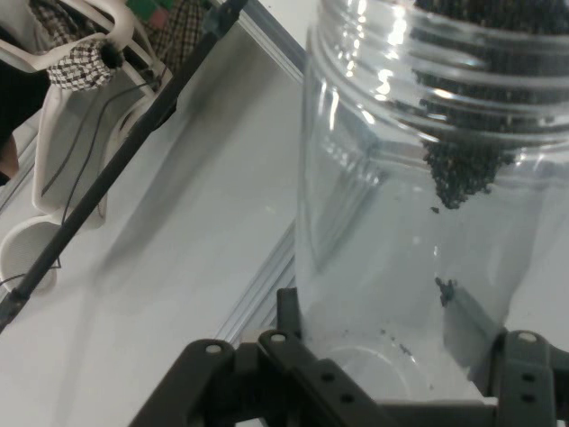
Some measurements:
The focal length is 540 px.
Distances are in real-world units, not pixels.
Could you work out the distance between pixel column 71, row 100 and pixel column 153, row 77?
0.32 m
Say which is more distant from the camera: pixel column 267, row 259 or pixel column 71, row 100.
pixel column 71, row 100
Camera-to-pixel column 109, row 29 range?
1.57 m
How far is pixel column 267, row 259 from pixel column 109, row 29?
0.92 m
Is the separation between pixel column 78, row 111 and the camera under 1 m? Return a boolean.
false
